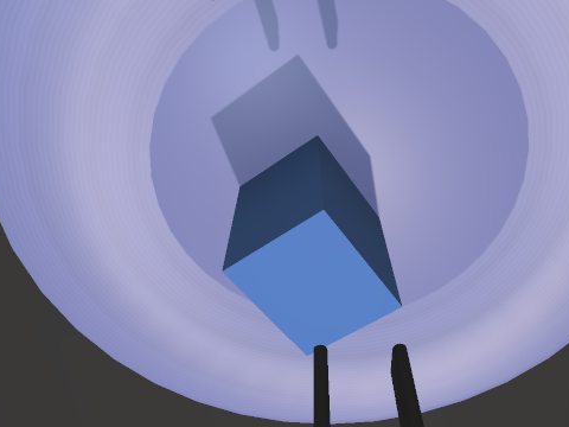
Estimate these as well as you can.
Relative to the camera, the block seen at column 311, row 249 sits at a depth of 15.8 centimeters.
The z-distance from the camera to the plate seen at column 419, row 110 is 19.3 centimeters.
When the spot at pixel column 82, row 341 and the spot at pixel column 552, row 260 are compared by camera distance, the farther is the spot at pixel column 82, row 341.
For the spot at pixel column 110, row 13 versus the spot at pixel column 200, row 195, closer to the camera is the spot at pixel column 110, row 13.
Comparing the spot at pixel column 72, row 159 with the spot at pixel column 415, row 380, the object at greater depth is the spot at pixel column 415, row 380.
